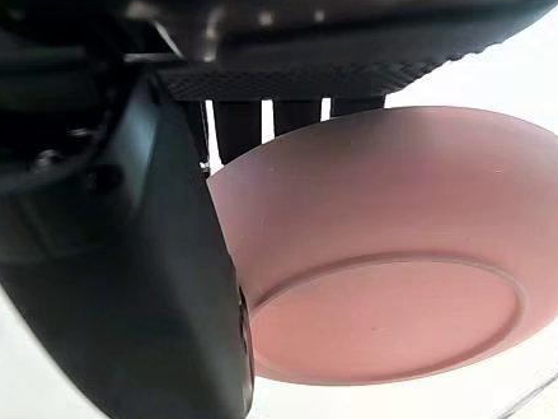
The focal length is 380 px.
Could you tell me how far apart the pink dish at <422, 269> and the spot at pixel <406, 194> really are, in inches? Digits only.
1.1
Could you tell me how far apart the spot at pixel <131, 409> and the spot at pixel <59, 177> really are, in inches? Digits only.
1.9
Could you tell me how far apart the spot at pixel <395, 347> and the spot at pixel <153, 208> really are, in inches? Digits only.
4.5
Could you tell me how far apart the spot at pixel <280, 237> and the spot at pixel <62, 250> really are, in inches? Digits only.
2.1
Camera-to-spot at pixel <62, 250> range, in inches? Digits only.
2.0
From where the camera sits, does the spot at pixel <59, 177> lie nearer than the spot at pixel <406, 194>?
Yep
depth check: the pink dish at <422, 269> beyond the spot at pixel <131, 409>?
Yep
